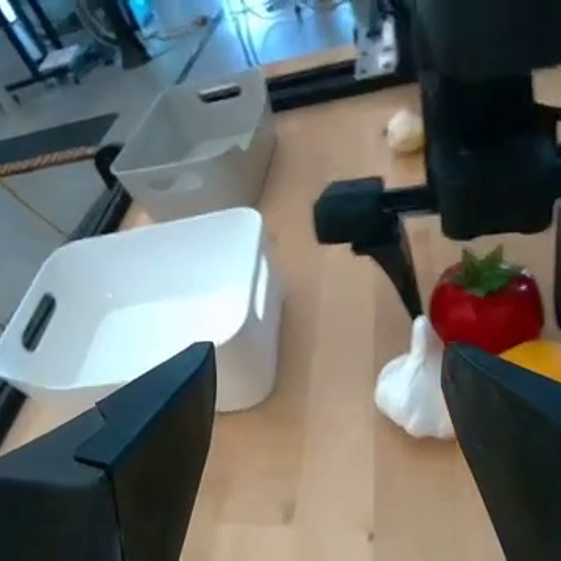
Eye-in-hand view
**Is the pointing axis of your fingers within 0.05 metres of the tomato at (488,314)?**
No.

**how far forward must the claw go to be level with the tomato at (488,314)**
Counting only the direction the gripper points, the tomato at (488,314) is ahead of the jaw tips by 0.174 metres.

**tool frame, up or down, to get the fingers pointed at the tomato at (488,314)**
For pointing at the tomato at (488,314), the required vertical shift in the tool frame is down.

